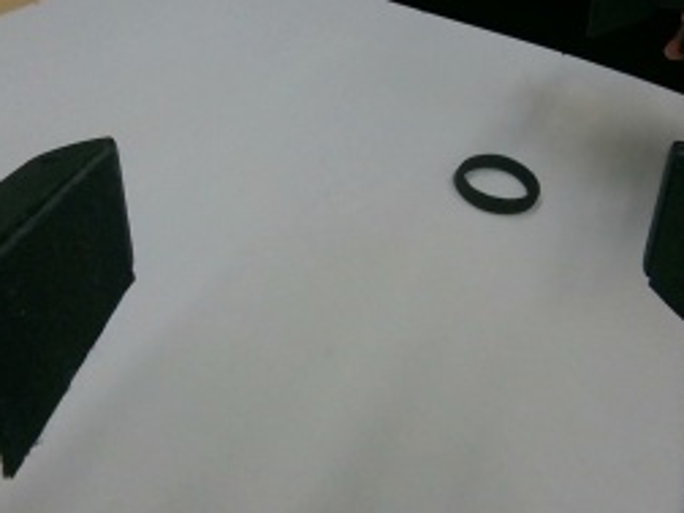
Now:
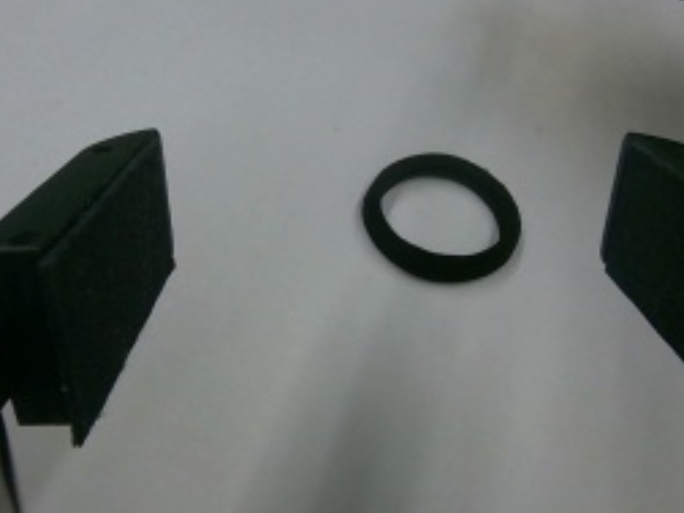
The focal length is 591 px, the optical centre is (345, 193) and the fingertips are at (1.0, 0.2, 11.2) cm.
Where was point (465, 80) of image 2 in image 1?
[517, 125]
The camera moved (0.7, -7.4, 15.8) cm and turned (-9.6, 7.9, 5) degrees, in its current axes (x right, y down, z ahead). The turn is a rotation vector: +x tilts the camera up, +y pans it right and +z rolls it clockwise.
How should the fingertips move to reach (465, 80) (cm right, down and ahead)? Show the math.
Same point in image 1: (517, 125)
Lens distortion: small
Corrected for the turn = (517, 125) rotated by (9.6, -7.9, -5) degrees = (425, 14)
Disparity in y = 14 − 80 = -66 px
Pixels from centre = 14 − 193 = -179 px
Depth = (focal length × move down − pixels from centre × move ahead) / disparity = (591 × (-7.4) − (-179) × 15.8) / (-66) = (-4373.4 − (-2828.2)) / (-66) = -1545.2 / (-66) = 23.4 cm
Right of the camera = (x − centre x) × depth / focal length = (465 − 345) × 23.4 / 591 = 4.8 cm
Down from the camera = (y − centre y) × depth / focal length = (80 − 193) × 23.4 / 591 = -4.5 cm
Offset = (right, down, depth) − fingertips = (4.8, -4.5, 23.4) − (1.0, 0.2, 11.2) = (3.8, -4.7, 12.2) cm
Would the fingertips close on that exact spot? no
